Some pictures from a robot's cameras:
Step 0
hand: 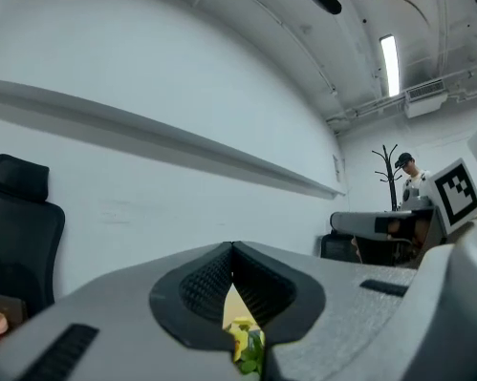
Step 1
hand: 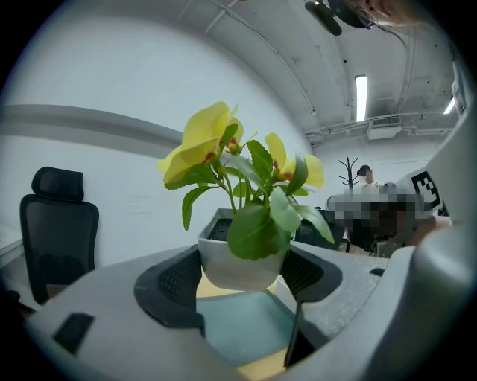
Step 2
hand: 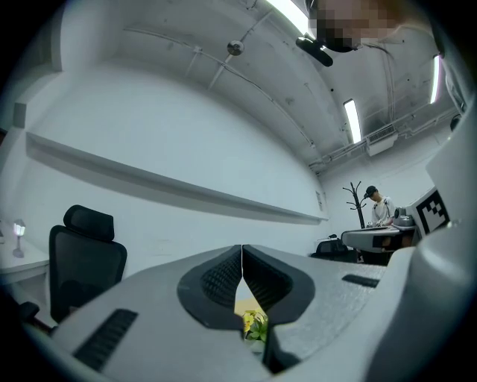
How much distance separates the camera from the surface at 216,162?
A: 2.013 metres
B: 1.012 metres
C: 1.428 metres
B
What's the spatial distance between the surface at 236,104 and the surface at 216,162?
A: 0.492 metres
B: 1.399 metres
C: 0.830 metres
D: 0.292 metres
B
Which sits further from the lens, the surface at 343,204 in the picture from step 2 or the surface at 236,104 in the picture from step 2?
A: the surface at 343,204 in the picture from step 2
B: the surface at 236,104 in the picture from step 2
A
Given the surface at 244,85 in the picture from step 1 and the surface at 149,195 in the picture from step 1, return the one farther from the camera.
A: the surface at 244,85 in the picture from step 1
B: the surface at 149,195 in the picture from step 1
A
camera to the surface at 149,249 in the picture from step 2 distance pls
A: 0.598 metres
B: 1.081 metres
A
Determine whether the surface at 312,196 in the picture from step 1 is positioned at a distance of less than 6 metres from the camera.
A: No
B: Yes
B
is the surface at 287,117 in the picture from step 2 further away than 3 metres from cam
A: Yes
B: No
B
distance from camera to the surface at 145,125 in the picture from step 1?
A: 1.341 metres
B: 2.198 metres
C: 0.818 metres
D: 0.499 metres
D
